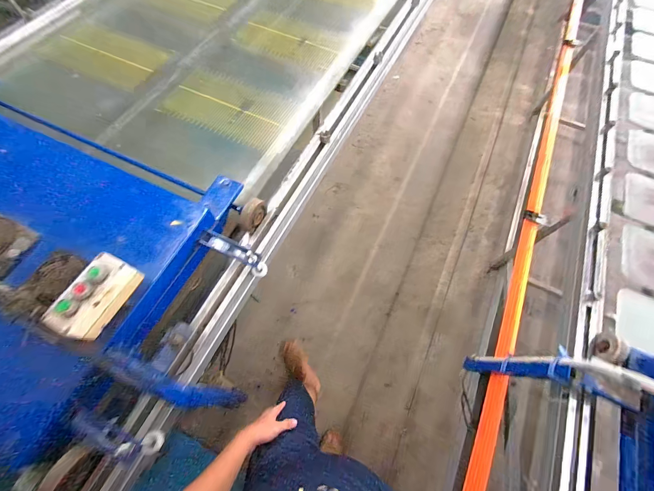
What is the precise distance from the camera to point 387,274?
5.170 ft

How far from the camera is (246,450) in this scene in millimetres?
549

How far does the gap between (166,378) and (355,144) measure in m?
1.718

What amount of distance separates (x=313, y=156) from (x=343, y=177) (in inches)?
36.42

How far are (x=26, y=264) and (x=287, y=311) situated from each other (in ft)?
3.175

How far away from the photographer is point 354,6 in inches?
54.80

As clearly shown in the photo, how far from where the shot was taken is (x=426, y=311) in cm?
146.5

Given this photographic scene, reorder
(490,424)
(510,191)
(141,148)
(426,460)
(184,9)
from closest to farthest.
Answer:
1. (490,424)
2. (141,148)
3. (426,460)
4. (184,9)
5. (510,191)

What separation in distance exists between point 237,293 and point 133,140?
670 millimetres

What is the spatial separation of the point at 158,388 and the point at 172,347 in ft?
0.298

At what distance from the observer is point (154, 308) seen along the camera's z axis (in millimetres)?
681

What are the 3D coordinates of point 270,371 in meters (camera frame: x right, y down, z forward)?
(-0.265, 0.594, 1.340)

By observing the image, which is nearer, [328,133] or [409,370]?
[328,133]

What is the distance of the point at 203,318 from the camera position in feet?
2.377

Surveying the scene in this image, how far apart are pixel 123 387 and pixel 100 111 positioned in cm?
93.6

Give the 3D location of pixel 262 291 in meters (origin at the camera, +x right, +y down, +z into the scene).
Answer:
(-0.319, 0.229, 1.406)

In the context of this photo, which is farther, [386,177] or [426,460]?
[386,177]

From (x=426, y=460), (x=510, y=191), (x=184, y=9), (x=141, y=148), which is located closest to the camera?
(x=141, y=148)

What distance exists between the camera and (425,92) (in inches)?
83.85

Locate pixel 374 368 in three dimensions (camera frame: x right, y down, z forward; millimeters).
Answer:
(226, 586, 1362)

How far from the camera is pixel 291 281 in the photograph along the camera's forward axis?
1.493 m

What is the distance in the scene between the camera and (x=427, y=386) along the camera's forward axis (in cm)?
131.1
